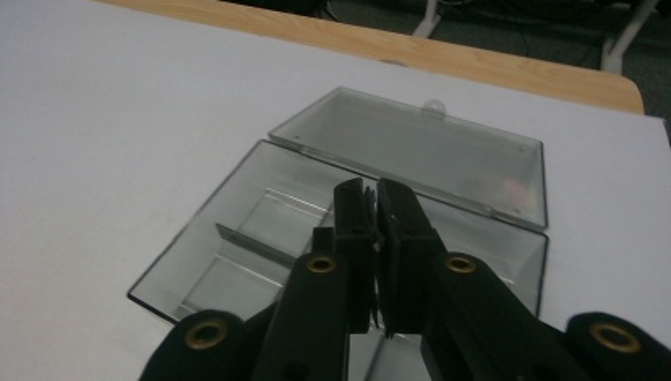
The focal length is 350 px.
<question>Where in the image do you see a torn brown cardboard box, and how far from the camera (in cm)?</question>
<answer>no torn brown cardboard box in this image</answer>
<question>How far from the camera would you say the box @ (237, 240) is in cm? Leave out the unit.</question>
<answer>22.8</answer>
